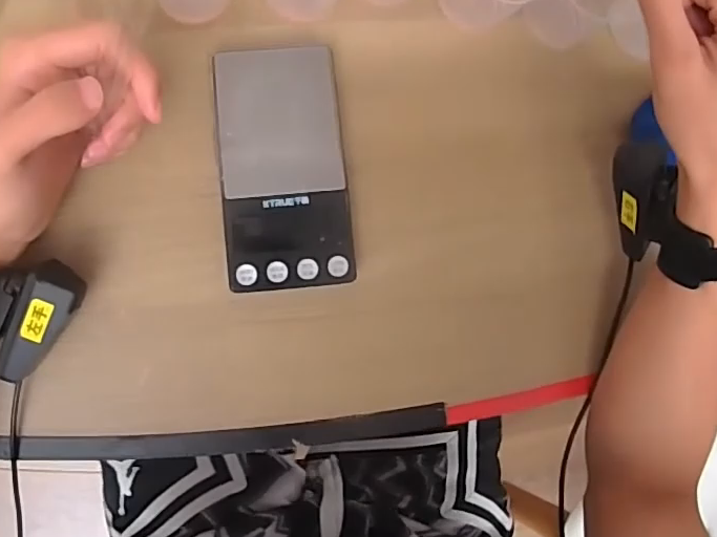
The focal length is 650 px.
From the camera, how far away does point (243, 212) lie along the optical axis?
0.349 metres

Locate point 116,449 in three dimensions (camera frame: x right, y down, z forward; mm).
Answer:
(-138, 110, 351)

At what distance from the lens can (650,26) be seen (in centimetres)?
25.1

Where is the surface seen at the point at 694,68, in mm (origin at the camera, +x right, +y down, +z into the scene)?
(149, -80, 245)

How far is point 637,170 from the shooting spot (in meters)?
0.333

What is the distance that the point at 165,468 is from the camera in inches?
18.89

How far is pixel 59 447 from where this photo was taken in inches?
13.53

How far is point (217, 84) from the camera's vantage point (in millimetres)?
345

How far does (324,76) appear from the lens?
0.355 m

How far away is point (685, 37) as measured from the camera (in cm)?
24.4

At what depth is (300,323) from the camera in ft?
1.204
